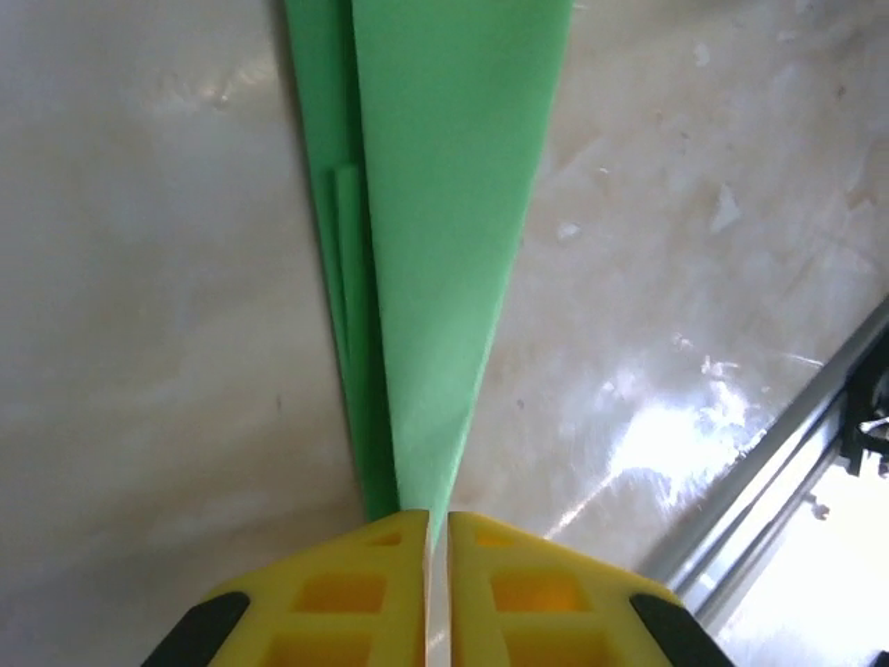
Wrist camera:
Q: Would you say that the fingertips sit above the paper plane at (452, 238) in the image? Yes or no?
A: No.
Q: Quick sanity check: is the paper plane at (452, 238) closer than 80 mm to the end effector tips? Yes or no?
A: Yes.
